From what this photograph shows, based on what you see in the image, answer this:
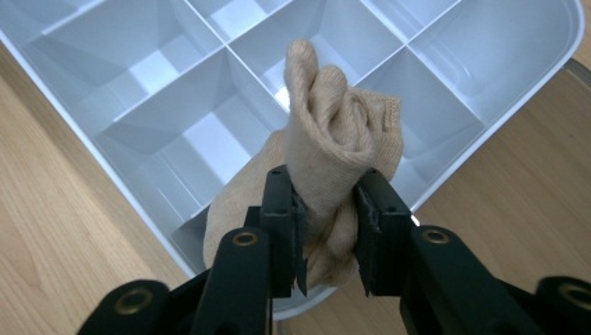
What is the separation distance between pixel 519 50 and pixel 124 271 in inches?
11.37

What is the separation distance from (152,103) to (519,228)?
0.249m

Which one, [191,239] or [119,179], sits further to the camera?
[191,239]

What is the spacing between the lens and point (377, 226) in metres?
0.073

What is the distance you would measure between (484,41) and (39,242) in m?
0.324

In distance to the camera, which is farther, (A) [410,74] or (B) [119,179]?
(A) [410,74]

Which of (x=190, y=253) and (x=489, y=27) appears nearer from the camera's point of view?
(x=190, y=253)

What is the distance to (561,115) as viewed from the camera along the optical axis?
0.756 feet

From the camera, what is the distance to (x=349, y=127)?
0.077 metres

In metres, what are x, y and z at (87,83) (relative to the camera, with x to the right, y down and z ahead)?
(-0.134, -0.054, 0.194)

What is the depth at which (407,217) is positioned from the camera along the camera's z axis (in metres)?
0.071

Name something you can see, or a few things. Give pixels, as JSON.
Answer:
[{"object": "rolled beige sock", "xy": [335, 148]}]

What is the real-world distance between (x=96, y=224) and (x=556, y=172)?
0.321m

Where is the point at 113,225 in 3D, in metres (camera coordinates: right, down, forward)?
(-0.116, 0.037, 0.192)

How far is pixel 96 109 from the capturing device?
0.175 metres

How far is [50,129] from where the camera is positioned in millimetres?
202

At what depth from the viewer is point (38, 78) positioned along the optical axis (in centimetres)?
12.5

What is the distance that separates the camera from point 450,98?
0.171 meters
